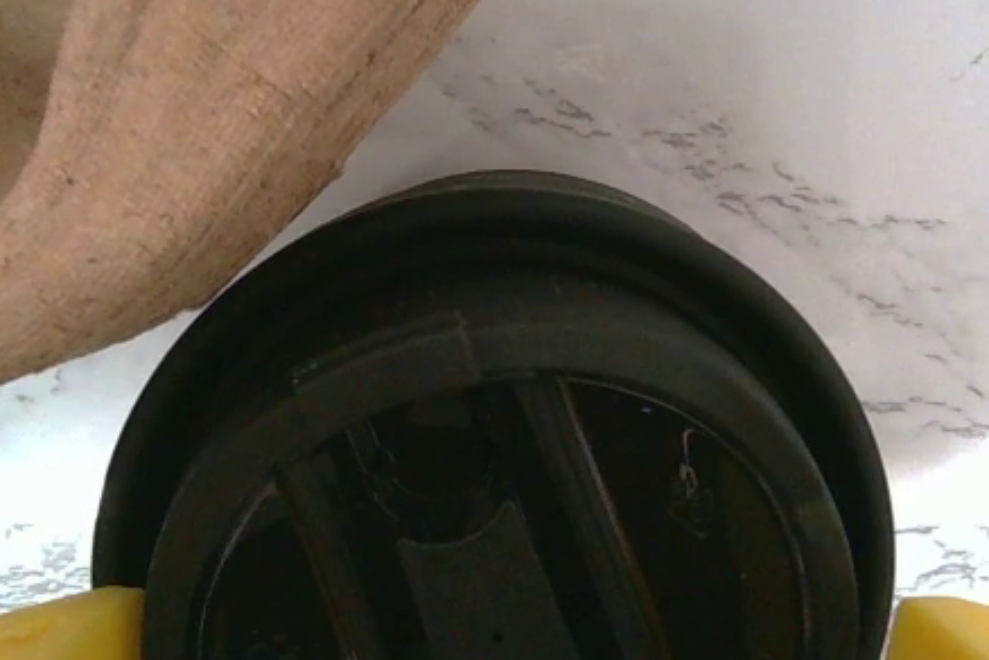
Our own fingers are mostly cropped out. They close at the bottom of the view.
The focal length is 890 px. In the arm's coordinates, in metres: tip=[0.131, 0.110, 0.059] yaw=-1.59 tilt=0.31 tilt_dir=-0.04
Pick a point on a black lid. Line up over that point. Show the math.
Black lid: pixel (482, 514)
Where the gripper would land: (523, 632)
Offset right in the image ≈ -0.004 m
Offset up in the image ≈ 0.016 m
Image right, in the arm's axes = (cos(yaw), sin(yaw)) = (cos(-1.59), sin(-1.59)) = (-0.019, -1.000)
Image up, in the arm's axes = (-sin(yaw), cos(yaw)) = (1.000, -0.019)
Move = offset right · image right + offset up · image up = -0.004 · (-0.019, -1.000) + 0.016 · (1.000, -0.019) = (0.016, 0.004) m
Target = tip + move = (0.131, 0.110) + (0.016, 0.004) = (0.147, 0.114) m
Length of the move = √(0.016² + 0.004²) = 0.016 m
Lined up to begin with (within 0.02 m)? 0.016 < 0.02, so yes
